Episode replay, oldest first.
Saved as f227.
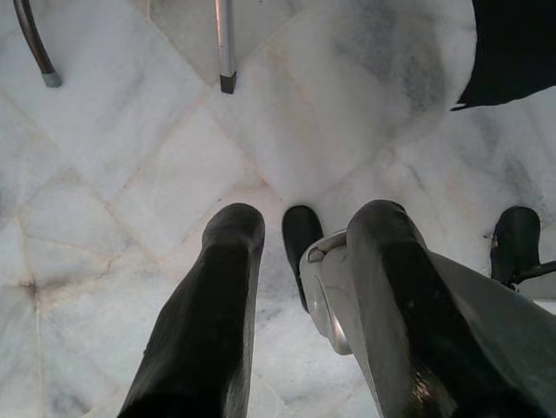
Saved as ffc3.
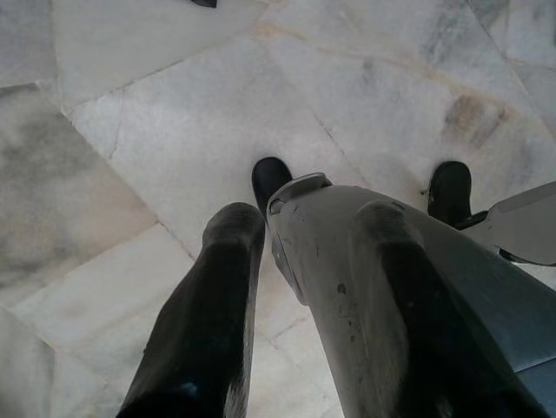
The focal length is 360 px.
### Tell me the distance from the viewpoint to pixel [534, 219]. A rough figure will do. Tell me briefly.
Approximately 363 millimeters.

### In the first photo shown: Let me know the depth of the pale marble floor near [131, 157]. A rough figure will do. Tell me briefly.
Roughly 612 millimeters.

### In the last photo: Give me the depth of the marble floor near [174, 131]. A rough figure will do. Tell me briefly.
About 568 millimeters from the camera.

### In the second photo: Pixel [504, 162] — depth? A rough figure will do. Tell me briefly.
Roughly 624 millimeters.

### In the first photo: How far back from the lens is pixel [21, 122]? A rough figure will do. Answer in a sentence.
It's roughly 617 millimeters from the lens.

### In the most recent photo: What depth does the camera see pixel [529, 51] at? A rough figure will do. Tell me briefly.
590 millimeters from the camera.

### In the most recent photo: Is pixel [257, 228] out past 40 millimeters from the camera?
yes

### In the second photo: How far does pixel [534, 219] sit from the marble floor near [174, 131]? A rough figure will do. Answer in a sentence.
It comes to 498 millimeters.

